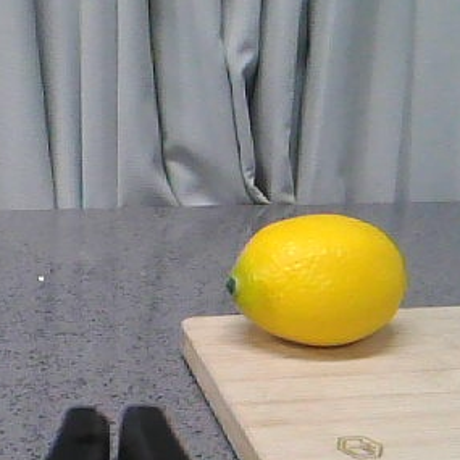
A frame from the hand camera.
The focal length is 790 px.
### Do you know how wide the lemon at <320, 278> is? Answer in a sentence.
The width across the lemon at <320, 278> works out to 8.6 cm.

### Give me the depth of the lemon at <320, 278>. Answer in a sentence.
The depth of the lemon at <320, 278> is 36.7 cm.

